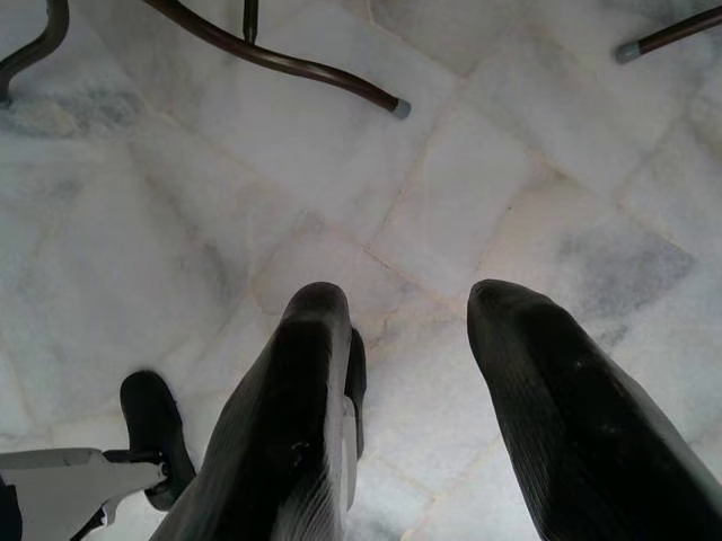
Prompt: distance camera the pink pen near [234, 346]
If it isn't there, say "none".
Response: none

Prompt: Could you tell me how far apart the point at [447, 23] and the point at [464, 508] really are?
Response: 694 millimetres

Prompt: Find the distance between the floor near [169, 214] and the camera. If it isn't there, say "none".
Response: 670 millimetres

